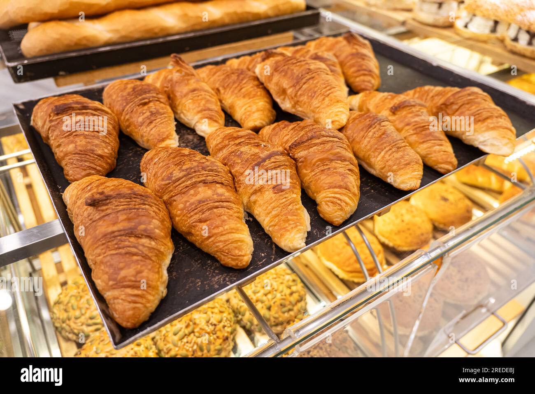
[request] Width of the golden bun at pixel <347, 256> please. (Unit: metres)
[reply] My estimate is 0.10 m.
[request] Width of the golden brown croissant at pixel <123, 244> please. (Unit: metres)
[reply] My estimate is 0.09 m.
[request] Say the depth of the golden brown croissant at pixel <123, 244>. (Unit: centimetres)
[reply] The golden brown croissant at pixel <123, 244> sits about 45 cm away.
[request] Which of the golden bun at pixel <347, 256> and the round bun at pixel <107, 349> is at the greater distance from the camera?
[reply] Looks like the golden bun.
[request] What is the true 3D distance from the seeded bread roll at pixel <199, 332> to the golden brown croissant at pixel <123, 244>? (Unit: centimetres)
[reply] Around 17 cm.
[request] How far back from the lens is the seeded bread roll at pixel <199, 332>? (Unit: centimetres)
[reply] The seeded bread roll at pixel <199, 332> sits about 56 cm away.
